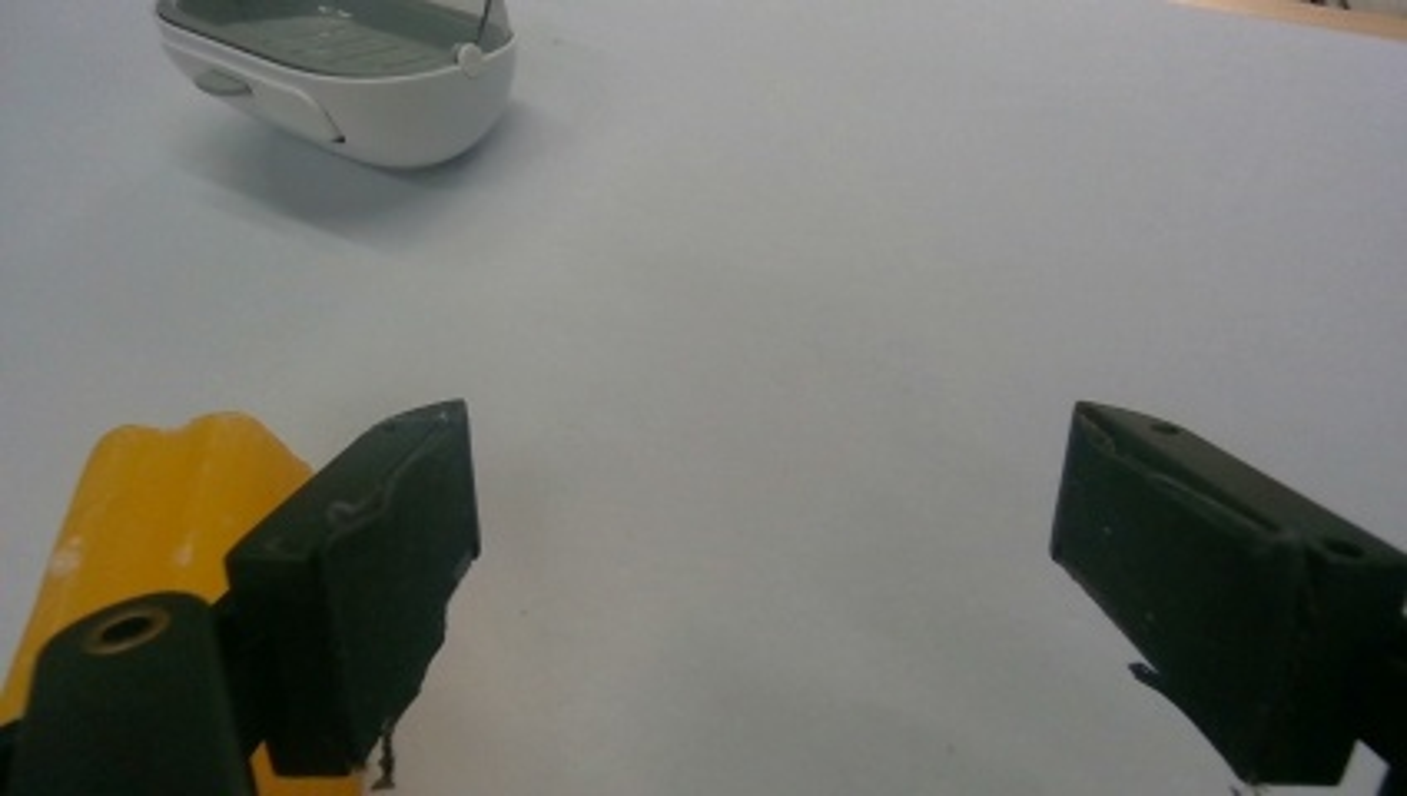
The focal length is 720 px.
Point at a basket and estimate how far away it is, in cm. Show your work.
Location: (356, 77)
Edge pixels: (194, 84), (509, 84)
Size in the image = 509 - 194 = 315 px
Actual size: about 10.4 cm
Distance from the camera = focal length * actual size / size in the image = 720 * 10.4 / 315 = 23.8 cm
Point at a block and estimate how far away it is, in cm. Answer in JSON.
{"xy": [150, 512], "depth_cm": 12.8}
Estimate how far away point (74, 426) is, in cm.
22.3
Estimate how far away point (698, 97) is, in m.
0.294
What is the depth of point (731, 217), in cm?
25.5
